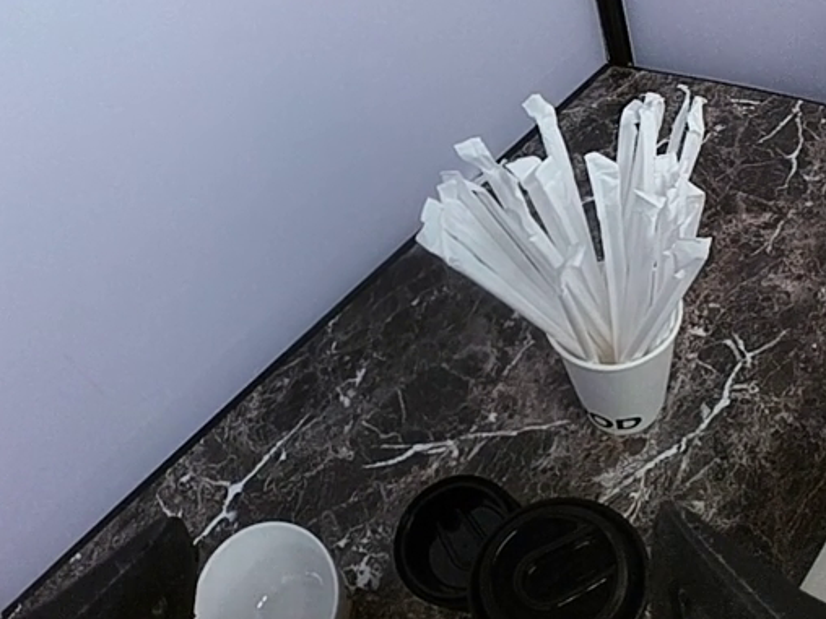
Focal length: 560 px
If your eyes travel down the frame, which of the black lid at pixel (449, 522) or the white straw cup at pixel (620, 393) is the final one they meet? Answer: the black lid
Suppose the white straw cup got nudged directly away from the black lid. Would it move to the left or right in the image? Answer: right
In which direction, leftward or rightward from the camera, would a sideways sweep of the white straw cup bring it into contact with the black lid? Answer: leftward
